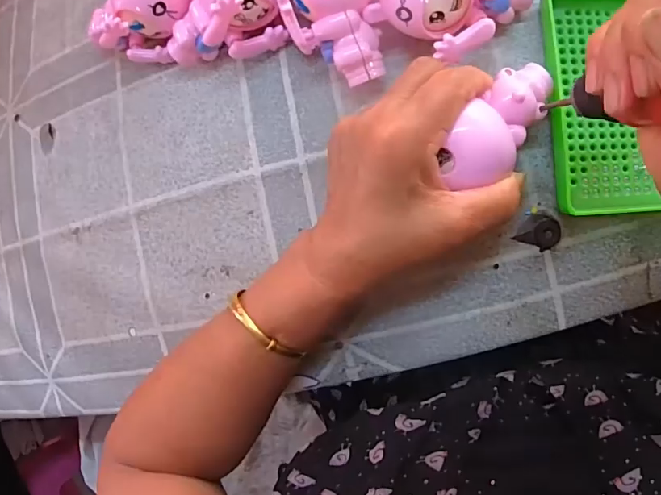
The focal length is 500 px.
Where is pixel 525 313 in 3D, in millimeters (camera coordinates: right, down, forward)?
(117, 42, 285)

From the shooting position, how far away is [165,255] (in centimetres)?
33.9

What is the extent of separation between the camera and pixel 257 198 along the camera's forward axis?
0.320 meters

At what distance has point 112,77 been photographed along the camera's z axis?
1.117 ft

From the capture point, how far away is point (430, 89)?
226 mm

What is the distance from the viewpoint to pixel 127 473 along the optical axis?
260 mm

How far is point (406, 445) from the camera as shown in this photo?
0.731 ft

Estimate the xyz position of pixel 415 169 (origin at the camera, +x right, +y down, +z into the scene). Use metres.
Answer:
(0.039, -0.036, 0.224)

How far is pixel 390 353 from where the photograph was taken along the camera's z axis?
0.306 metres

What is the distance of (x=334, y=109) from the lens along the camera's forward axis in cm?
30.6

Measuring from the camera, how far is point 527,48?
0.275m
